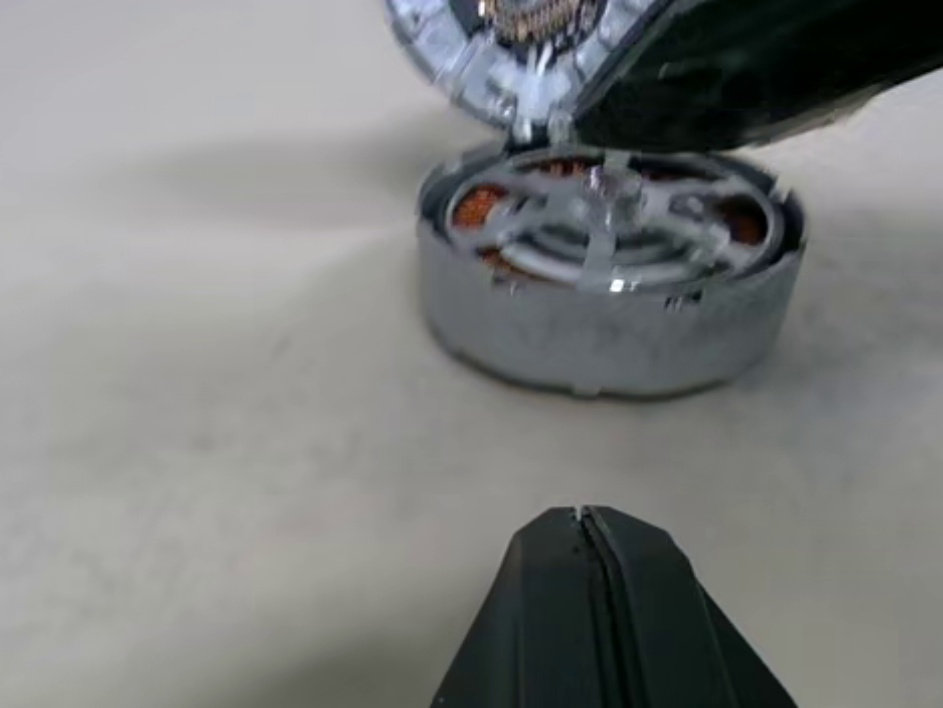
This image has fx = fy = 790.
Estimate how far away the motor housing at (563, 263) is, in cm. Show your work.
Real span ≈ 8.5 cm
Edges: (419, 245), (791, 292)
Span in the image = √((791 − 419)² + (292 − 245)²) = 375 px
Distance from the camera = focal length × real span ÷ span in the image = 790 × 8.5 ÷ 375 = 17.9 cm
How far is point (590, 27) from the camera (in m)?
0.22
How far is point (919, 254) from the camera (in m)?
0.23
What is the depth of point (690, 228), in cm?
18.6
